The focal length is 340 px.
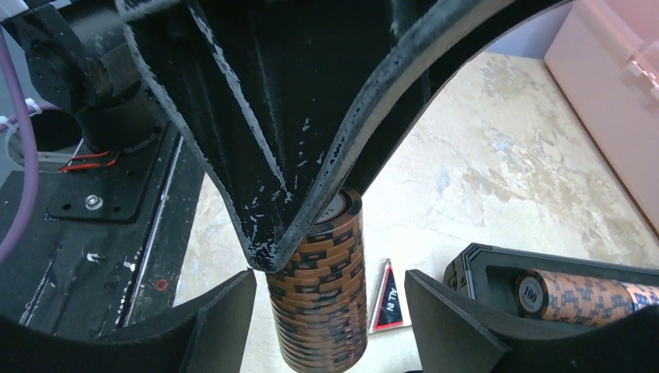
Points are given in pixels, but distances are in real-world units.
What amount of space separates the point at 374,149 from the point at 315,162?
4.6cm

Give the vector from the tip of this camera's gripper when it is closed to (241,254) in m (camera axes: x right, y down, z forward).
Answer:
(-0.082, 0.021, 0.155)

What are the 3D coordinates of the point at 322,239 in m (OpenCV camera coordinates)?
(-0.004, 0.016, 0.110)

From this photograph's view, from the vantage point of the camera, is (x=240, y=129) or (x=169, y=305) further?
(x=169, y=305)

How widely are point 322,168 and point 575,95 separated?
565 mm

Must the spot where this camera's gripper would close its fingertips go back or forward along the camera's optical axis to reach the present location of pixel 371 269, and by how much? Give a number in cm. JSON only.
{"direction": "forward", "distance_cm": 16.4}

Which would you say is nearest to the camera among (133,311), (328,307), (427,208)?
(328,307)

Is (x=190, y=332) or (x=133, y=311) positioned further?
(x=133, y=311)

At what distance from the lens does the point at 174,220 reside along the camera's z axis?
31.1cm

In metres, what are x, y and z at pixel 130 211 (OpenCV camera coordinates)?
(-0.183, 0.019, 0.299)

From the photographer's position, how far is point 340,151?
75mm

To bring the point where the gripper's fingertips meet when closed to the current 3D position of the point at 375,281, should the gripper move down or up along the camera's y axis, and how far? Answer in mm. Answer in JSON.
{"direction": "down", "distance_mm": 46}

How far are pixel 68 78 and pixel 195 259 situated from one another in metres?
0.164

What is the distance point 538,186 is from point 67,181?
1.644ft

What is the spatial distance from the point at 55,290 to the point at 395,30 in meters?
0.319

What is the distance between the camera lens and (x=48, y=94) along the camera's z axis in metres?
0.258

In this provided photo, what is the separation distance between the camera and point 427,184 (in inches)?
14.96

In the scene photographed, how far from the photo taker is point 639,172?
0.397 meters

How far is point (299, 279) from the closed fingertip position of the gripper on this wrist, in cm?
3.3

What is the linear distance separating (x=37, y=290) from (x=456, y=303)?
308 millimetres

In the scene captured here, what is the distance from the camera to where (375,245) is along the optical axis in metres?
0.326

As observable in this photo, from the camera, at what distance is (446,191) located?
1.239 ft

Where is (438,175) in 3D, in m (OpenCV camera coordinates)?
(0.119, -0.018, 0.390)

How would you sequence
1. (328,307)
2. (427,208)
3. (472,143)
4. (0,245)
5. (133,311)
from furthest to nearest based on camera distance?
(472,143), (427,208), (133,311), (0,245), (328,307)

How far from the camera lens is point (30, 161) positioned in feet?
0.746

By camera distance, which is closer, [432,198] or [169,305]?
[169,305]

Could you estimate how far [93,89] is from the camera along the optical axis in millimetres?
245
